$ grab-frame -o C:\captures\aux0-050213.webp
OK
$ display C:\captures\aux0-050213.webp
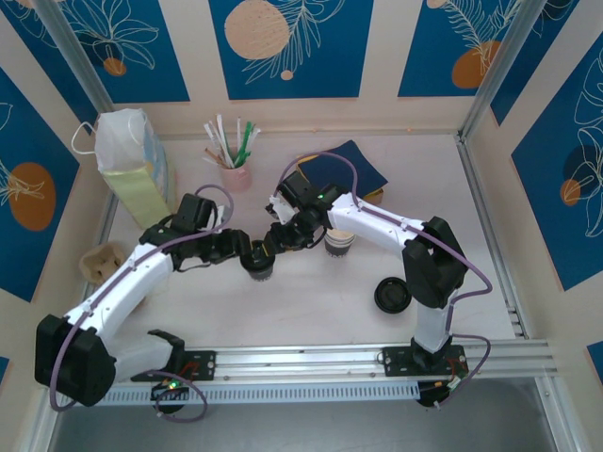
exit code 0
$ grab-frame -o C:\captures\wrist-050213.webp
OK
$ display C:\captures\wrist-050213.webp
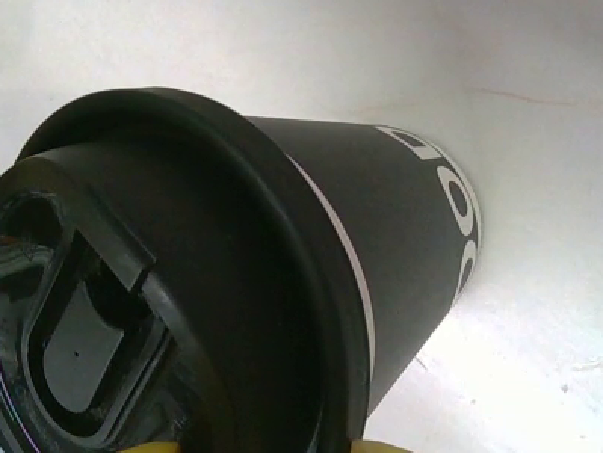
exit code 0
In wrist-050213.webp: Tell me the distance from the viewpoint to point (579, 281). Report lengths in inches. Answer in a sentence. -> It's about 6.7 inches away.
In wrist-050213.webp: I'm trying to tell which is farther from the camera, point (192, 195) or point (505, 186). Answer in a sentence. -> Point (505, 186) lies farther out.
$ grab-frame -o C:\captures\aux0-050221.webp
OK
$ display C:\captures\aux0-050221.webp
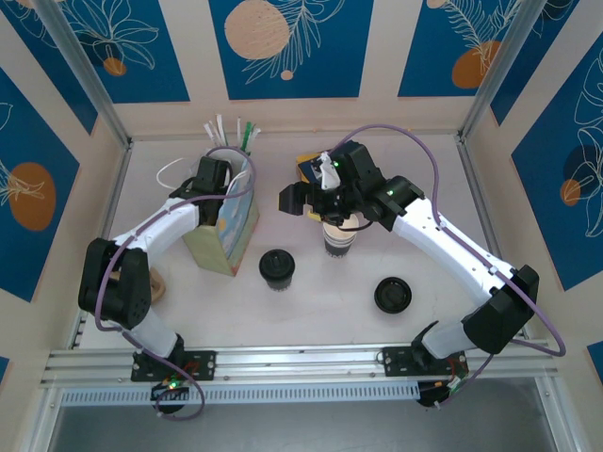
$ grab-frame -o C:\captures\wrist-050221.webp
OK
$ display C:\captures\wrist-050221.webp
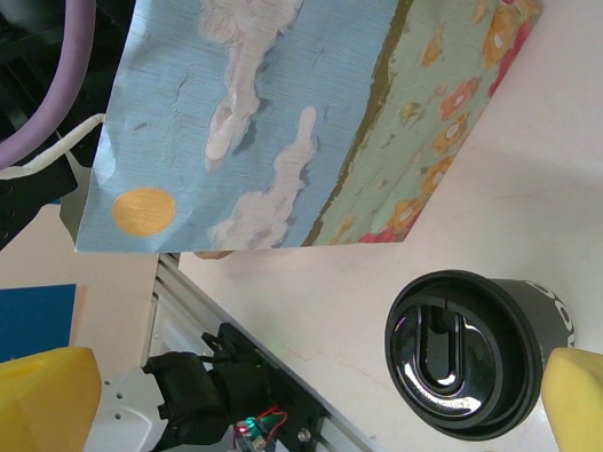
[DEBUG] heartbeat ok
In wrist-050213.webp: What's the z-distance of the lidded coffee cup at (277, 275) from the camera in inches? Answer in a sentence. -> Its depth is about 3.5 inches.
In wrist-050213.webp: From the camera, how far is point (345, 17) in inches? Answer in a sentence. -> It's about 7.7 inches away.
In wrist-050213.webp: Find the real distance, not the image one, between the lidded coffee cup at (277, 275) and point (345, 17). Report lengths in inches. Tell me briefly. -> Just about 5.2 inches.
